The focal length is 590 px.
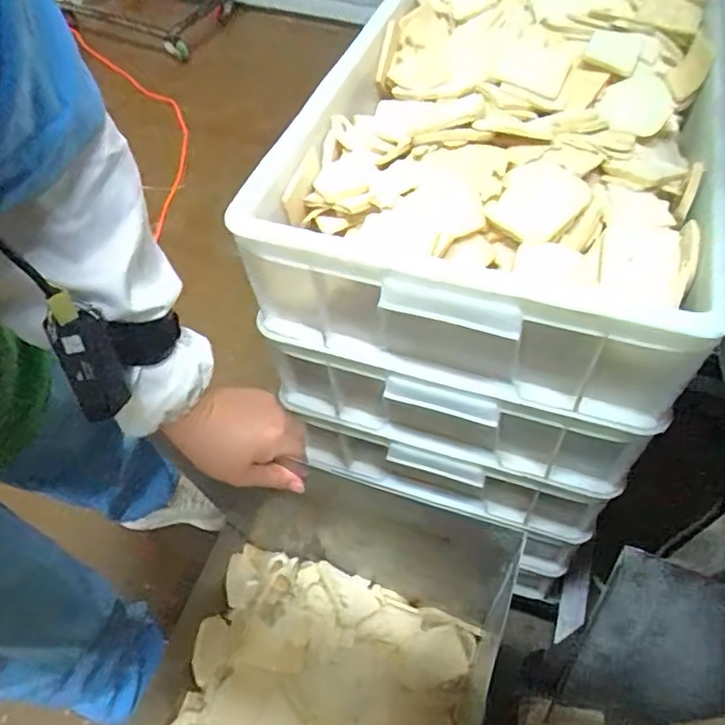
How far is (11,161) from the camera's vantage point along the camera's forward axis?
0.939 feet

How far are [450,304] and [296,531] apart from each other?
0.451 m

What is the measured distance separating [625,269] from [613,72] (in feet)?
1.061

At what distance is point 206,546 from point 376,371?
0.809m

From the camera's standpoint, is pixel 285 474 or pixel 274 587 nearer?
pixel 285 474

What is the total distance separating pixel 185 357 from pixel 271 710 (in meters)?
0.483

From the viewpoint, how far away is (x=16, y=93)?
268mm

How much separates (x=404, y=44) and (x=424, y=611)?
27.54 inches

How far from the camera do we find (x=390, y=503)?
2.451 ft

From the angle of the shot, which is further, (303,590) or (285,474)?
(303,590)

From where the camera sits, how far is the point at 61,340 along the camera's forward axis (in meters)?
0.367

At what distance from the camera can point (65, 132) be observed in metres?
0.305

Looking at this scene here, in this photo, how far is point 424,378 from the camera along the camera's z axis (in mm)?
566

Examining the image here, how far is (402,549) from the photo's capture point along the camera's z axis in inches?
29.70

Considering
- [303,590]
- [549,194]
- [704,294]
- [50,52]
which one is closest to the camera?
[50,52]

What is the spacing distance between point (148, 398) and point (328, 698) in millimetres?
494

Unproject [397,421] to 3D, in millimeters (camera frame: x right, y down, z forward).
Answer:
(40, 66, 674)

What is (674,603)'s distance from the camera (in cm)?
42.8

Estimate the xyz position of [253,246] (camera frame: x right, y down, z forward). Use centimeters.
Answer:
(-9.1, -9.7, 49.3)

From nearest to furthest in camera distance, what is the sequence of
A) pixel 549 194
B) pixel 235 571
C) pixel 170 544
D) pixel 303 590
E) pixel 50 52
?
pixel 50 52 < pixel 549 194 < pixel 303 590 < pixel 235 571 < pixel 170 544

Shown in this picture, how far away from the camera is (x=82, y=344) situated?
0.373 metres

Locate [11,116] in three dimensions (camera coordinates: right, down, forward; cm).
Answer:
(-16.0, -11.3, 27.1)

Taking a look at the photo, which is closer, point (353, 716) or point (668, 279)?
point (668, 279)
